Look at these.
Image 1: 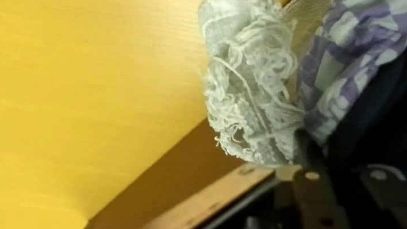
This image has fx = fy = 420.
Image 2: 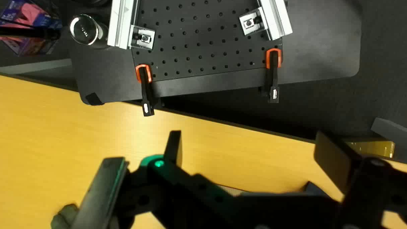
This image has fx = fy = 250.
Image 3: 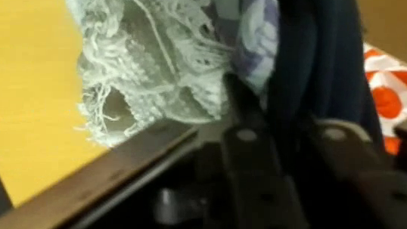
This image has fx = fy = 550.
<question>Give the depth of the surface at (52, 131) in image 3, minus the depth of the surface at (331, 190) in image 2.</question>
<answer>268 mm.</answer>
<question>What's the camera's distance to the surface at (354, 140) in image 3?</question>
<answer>About 129 mm.</answer>
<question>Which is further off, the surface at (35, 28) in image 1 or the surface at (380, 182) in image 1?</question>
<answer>The surface at (35, 28) in image 1.</answer>
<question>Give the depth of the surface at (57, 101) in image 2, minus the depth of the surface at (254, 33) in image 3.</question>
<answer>501 mm.</answer>
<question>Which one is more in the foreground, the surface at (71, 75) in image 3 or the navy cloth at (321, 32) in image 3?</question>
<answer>The navy cloth at (321, 32) in image 3.</answer>
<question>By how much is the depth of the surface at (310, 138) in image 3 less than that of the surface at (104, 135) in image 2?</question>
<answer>532 mm.</answer>
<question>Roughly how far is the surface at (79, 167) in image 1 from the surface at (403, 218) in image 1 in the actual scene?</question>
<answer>About 666 mm.</answer>
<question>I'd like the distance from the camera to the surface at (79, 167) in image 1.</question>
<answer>About 710 mm.</answer>
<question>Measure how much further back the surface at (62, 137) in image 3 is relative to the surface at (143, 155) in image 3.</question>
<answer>About 817 mm.</answer>
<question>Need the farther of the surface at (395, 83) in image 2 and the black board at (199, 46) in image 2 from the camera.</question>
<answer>The surface at (395, 83) in image 2.</answer>
